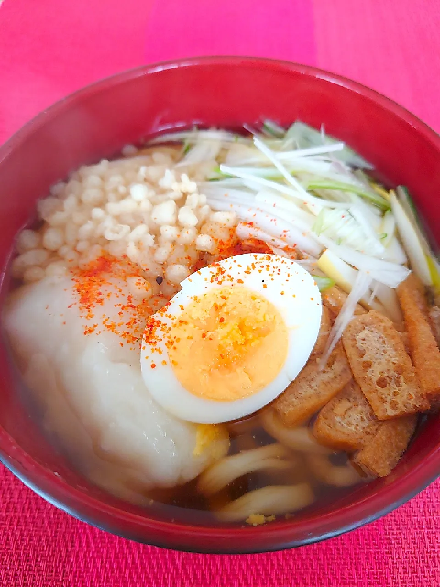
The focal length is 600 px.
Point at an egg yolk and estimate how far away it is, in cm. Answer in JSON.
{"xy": [228, 344], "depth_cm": 15.7}
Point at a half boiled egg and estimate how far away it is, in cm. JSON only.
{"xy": [232, 337], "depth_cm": 15.8}
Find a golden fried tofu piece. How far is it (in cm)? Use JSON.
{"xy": [382, 367], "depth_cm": 15.7}
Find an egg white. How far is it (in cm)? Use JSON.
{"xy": [286, 304], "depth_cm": 16.6}
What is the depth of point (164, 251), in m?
0.175
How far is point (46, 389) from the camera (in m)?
0.164
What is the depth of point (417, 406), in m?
0.151
